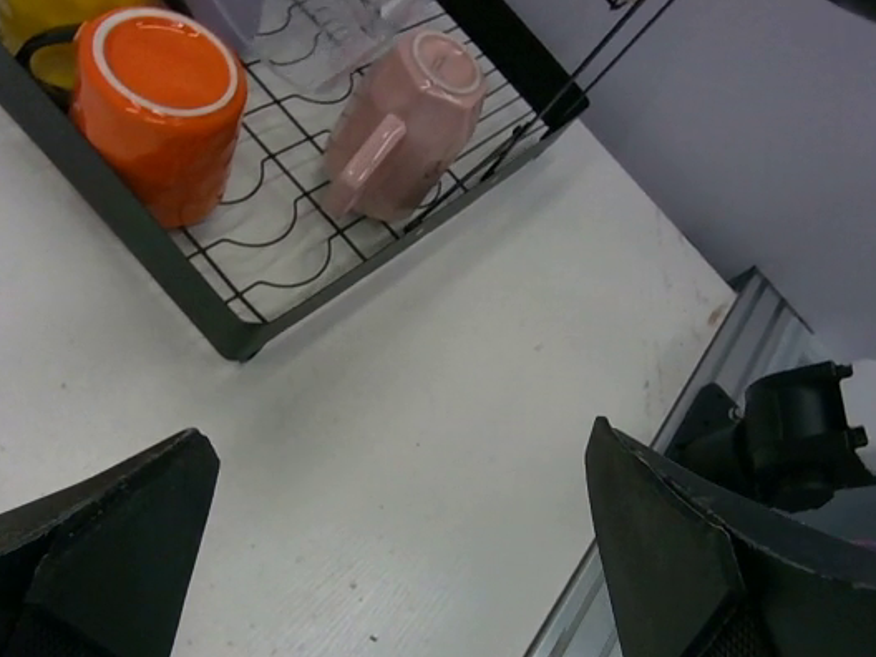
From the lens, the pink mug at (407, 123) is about 391 mm away.
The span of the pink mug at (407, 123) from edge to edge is 75 mm.
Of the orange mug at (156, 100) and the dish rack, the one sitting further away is the dish rack.
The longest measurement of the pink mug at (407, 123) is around 127 mm.
